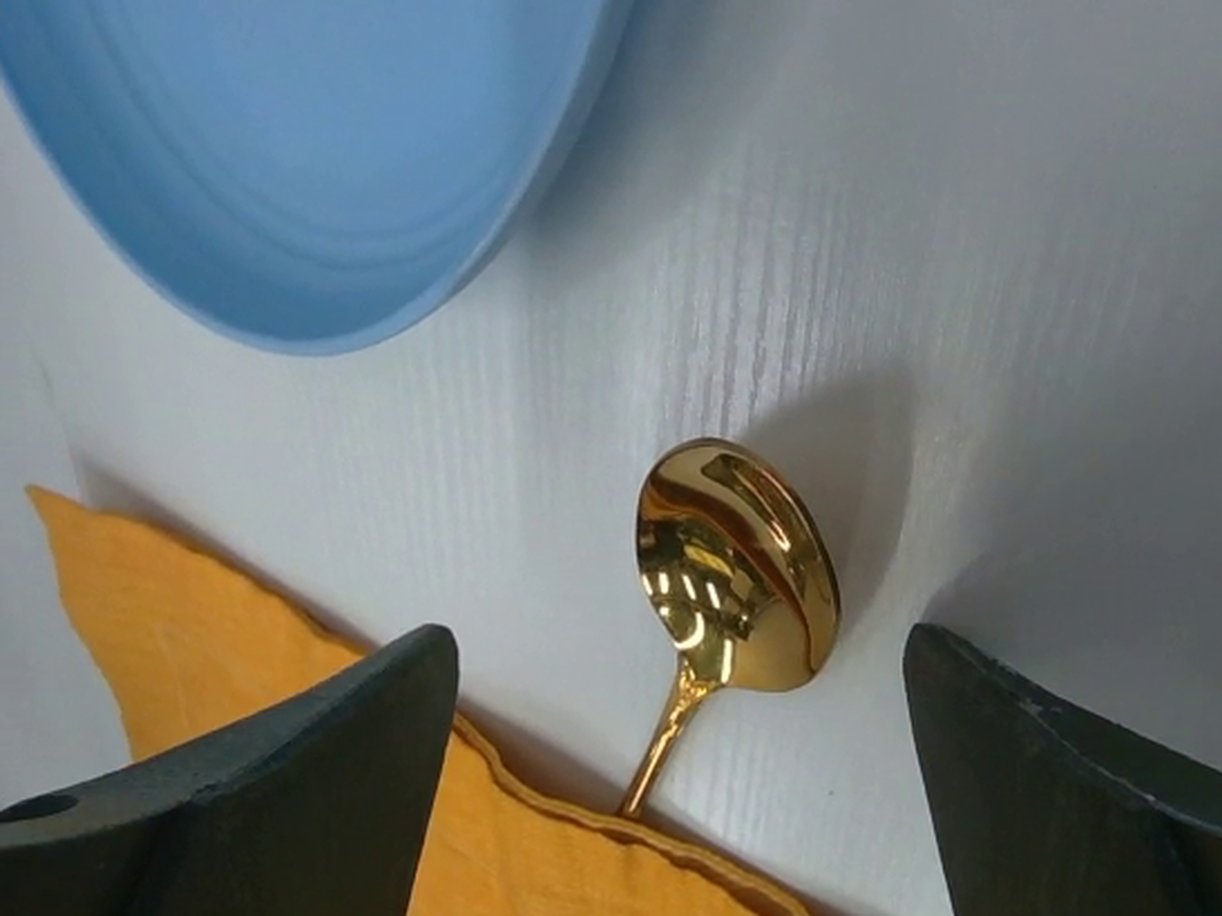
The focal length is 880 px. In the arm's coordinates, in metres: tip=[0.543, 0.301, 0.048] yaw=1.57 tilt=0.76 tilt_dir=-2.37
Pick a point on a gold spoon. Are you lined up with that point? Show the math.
Gold spoon: pixel (736, 570)
Spot straight below the gripper: (691, 631)
Gap right in the picture ~ 0.010 m
Gap up in the picture ~ 0.015 m
Picture right, in the arm's axes = (cos(yaw), sin(yaw)) = (cos(1.57), sin(1.57)) = (0.001, 1.000)
Picture up, in the arm's axes = (-sin(yaw), cos(yaw)) = (-1.000, 0.001)
Move = gap right * picture right + gap up * picture up = 0.010 * (0.001, 1.000) + 0.015 * (-1.000, 0.001) = (-0.015, 0.010) m
Target = tip + move = (0.543, 0.301) + (-0.015, 0.010) = (0.528, 0.311) m
Distance to move = sqrt((-0.015)**2 + 0.010**2) = 0.018 m
Lined up (within 0.02 m)? 0.018 < 0.02, so yes
